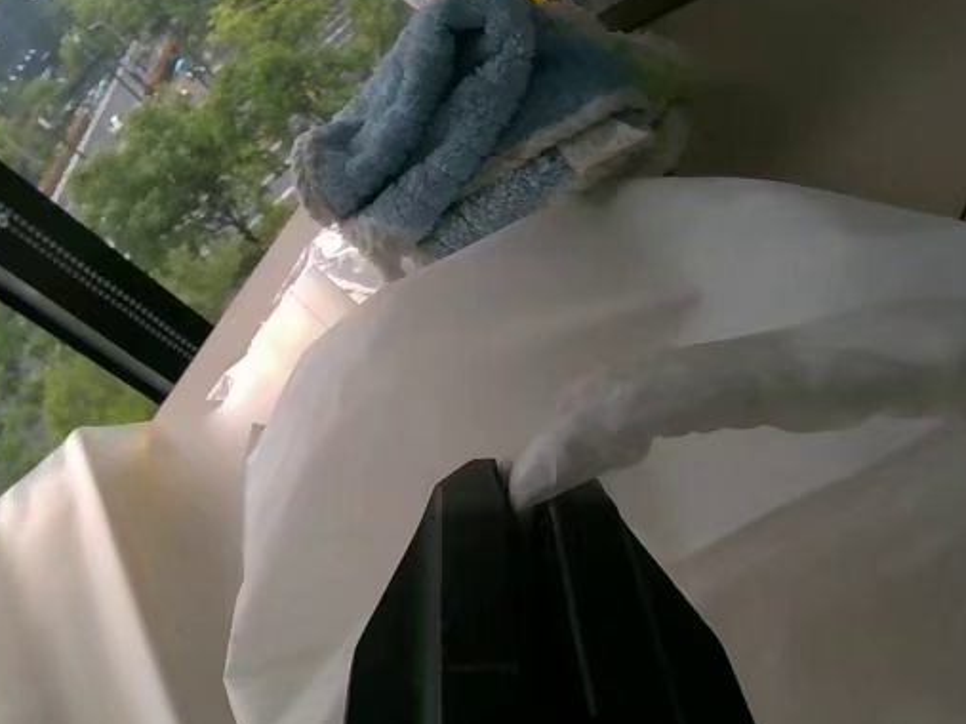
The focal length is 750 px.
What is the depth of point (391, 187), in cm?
28.4
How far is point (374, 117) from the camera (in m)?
0.293
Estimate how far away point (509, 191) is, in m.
0.274
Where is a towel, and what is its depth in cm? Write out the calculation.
Position in the image: (503, 101)
Edges: (296, 176), (634, 42)
Apparent span = √((634 − 296)² + (176 − 42)²) = 364 px
Real span ≈ 14.0 cm
Depth = focal length × real span / apparent span = 750 × 14.0 / 364 = 28.8 cm
